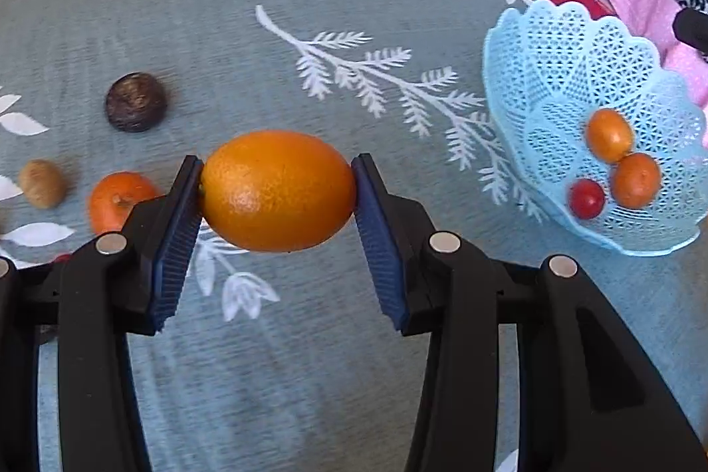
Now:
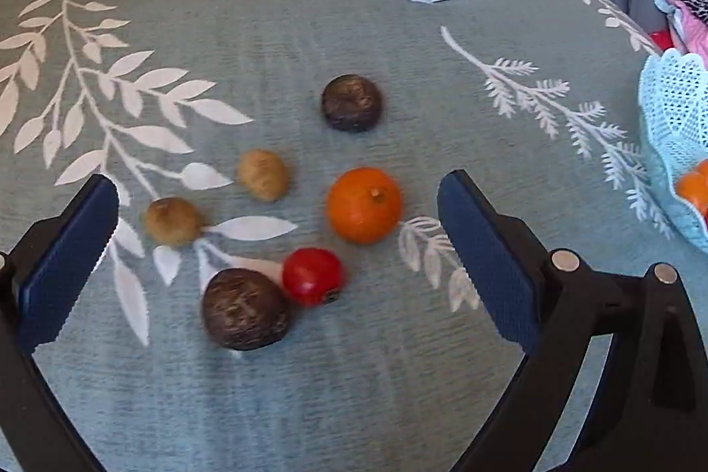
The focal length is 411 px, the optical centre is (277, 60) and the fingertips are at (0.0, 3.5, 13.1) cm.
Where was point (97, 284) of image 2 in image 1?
out of view
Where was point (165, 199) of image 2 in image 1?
out of view
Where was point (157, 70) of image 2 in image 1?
out of view
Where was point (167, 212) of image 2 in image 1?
out of view
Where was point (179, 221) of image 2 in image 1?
out of view
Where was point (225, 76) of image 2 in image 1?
[30, 88]
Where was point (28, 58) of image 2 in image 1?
out of view
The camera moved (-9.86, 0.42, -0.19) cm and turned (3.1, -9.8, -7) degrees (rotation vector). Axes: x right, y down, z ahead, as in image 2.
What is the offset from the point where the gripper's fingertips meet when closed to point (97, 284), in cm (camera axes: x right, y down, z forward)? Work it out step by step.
In image 1: out of view, so can't triangulate
Depth by eye ≈ 16.7 cm
Right of the camera ≈ -8.9 cm
Down from the camera ≈ 11.1 cm
Offset = (right, down, depth) - fingertips = (-8.9, 11.1, 16.7) - (0.0, 3.5, 13.1) = (-8.9, 7.6, 3.6) cm
Is that point where the fingertips would close? no
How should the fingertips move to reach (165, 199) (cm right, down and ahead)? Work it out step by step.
In image 1: out of view, so can't triangulate
Depth by eye ≈ 19.2 cm
Right of the camera ≈ -5.6 cm
Down from the camera ≈ 6.9 cm
Offset = (right, down, depth) - fingertips = (-5.6, 6.9, 19.2) - (0.0, 3.5, 13.1) = (-5.6, 3.4, 6.1) cm
Is that point where the fingertips would close? no
